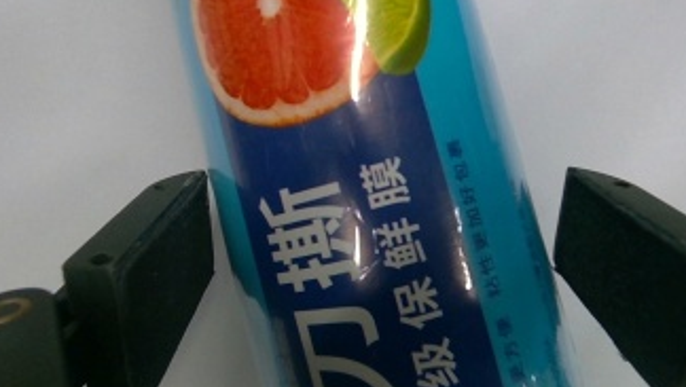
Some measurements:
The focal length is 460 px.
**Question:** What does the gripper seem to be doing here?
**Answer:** Getting ready to grasp the packaged item

**Question:** Tell me how far into the scene the tube @ x=365, y=233 sits, measured from the camera. Tell me briefly.
**Answer:** Maybe 7 cm.

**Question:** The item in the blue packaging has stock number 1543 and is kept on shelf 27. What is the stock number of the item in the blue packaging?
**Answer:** 1543

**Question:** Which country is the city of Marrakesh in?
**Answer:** Marrakesh is in Morocco.

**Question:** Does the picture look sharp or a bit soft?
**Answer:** A bit soft, with some glare

**Question:** Would the spot at x=456, y=5 be farther from the viewpoint than the spot at x=87, y=182? True or false?
**Answer:** False

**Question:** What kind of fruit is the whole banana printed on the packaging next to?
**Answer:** There's no banana printed there; the packaging shows a cut red citrus fruit and a piece of green citrus.

